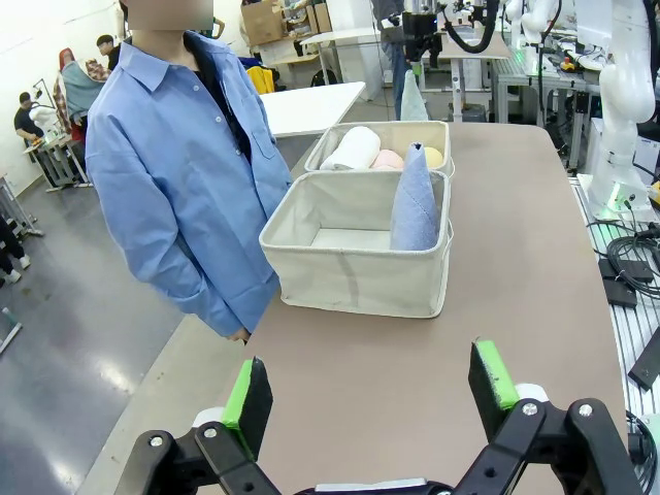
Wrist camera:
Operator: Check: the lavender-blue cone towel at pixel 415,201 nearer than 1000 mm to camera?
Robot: yes
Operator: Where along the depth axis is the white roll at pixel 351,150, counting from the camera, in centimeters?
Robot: roughly 76.6 cm
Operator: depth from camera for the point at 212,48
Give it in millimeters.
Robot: roughly 567 mm
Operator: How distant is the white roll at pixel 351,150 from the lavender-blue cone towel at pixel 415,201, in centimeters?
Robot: roughly 24.8 cm
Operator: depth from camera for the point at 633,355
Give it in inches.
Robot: roughly 21.9 in
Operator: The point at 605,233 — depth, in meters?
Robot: roughly 0.811 m
